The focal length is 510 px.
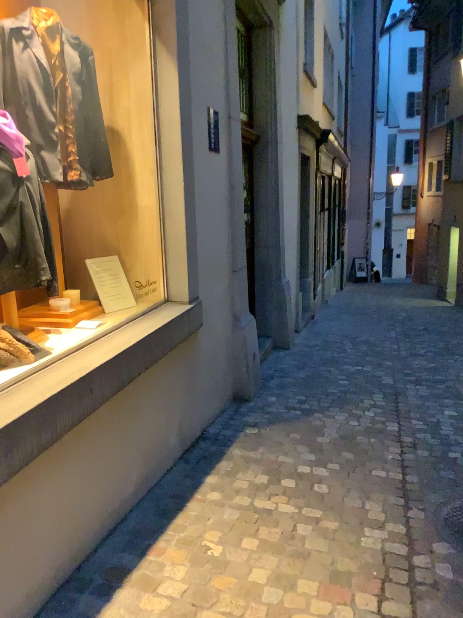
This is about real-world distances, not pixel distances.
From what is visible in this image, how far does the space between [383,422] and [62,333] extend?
2525mm

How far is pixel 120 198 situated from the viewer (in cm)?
316

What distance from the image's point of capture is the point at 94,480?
213 cm

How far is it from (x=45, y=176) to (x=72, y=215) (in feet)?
1.48

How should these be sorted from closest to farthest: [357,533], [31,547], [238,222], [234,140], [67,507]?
[31,547], [67,507], [357,533], [234,140], [238,222]

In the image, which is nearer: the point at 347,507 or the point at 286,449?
the point at 347,507

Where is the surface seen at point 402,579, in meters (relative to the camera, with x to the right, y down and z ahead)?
(0.69, 1.11, 2.06)

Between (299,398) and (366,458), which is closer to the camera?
(366,458)

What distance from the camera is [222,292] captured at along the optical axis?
384 centimetres

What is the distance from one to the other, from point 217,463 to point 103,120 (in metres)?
2.13

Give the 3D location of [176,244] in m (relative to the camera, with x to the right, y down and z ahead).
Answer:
(-0.33, -0.35, 3.09)

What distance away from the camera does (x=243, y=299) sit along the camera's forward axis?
4477mm

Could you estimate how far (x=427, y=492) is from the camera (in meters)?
2.80

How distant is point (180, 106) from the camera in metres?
3.15

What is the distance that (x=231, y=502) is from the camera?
8.51 ft

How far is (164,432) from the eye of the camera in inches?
113

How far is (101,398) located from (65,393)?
0.26 metres

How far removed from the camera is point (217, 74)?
11.3 ft

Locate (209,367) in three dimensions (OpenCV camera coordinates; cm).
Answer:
(-15, 46, 361)

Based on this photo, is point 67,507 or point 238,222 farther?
point 238,222

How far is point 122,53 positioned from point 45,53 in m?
0.60

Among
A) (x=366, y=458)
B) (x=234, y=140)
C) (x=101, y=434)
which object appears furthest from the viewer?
(x=234, y=140)

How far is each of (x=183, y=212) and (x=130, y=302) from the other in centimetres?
63
